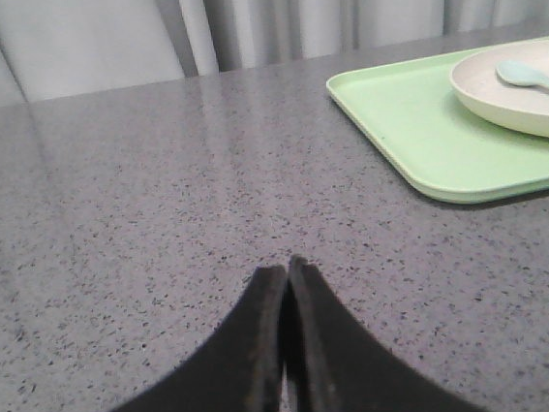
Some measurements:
(1) Quick one: depth of point (297, 214)?
Solution: 291 mm.
(2) Which is further into the scene, point (379, 53) or point (452, 156)?
Solution: Point (379, 53).
(3) Compute the depth of point (17, 33) in camera coordinates.
Solution: 552 mm.
